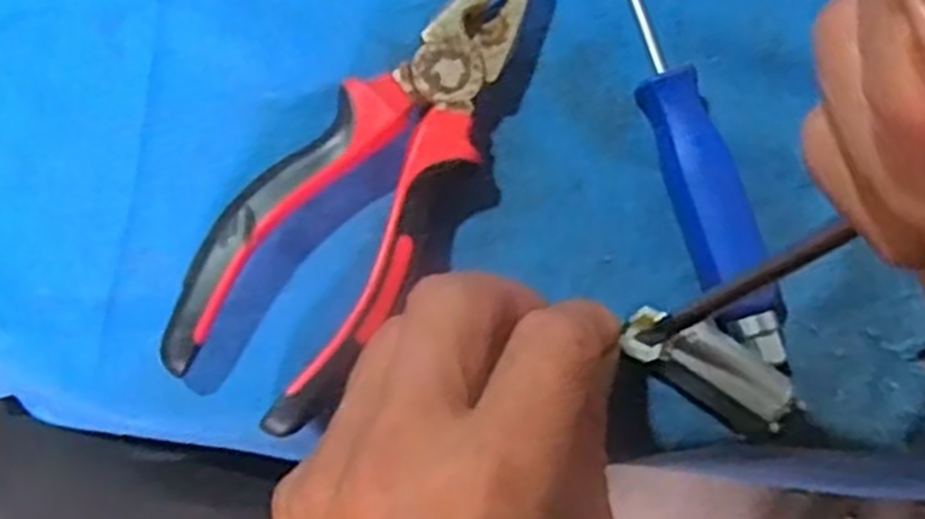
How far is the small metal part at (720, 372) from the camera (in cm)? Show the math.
Endpoints: (631, 316), (784, 423)
Actual span ≈ 5.4 cm
Span in pixels = √((784 - 631)² + (423 - 316)²) = 187 px
Focal length ≈ 970 px
Depth = focal length × actual span / span in pixels = 970 × 5.4 / 187 = 28.0 cm
